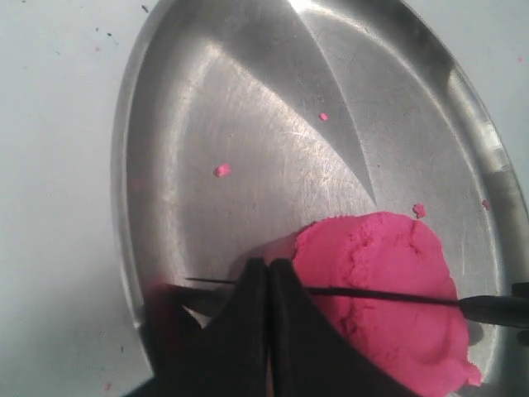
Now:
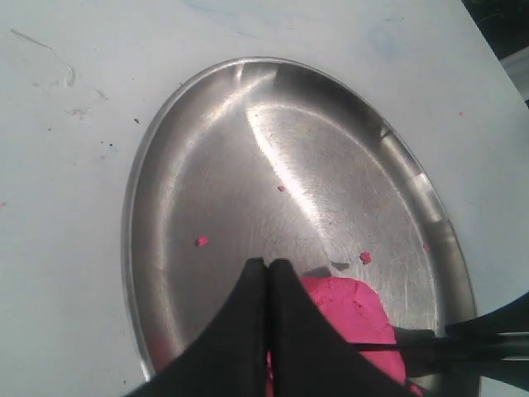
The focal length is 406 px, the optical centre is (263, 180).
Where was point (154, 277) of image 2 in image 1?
[159, 209]
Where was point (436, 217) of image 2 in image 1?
[499, 168]
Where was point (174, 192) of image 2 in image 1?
[190, 104]
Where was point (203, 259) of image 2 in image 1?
[224, 192]
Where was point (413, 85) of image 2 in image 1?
[475, 19]
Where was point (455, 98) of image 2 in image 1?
[518, 41]
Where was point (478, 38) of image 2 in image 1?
out of view
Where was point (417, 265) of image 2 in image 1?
[475, 224]
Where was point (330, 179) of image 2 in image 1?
[380, 113]
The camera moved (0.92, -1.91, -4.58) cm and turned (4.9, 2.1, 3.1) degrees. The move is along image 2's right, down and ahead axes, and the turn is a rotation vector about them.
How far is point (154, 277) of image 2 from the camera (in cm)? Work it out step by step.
Same point in image 1: (159, 209)
Lens distortion: small
Corrected for the turn = (159, 209) rotated by (-4.9, -2.1, -3.1) degrees = (145, 251)
Parallax in y = 251 - 277 = -26 px
Pixels from centre = 251 - 180 = 71 px
Depth = (focal length · move down - pixels from centre · move ahead) / parallax = (406 · (-1.91) - 71 · (-4.58)) / (-26) = (-775.46 - (-325.18)) / (-26) = -450.28 / (-26) = 17.3 cm
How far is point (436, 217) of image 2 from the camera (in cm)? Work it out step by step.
Same point in image 1: (499, 168)
Lens distortion: small
Corrected for the turn = (499, 168) rotated by (-4.9, -2.1, -3.1) degrees = (479, 191)
Parallax in x = 479 - 436 = 43 px
Pixels from centre = 479 - 263 = 216 px
Depth = (focal length · move right - pixels from centre · move ahead) / parallax = (406 · 0.92 - 216 · (-4.58)) / 43 = (373.52 - (-989.28)) / 43 = 1362.8 / 43 = 31.7 cm
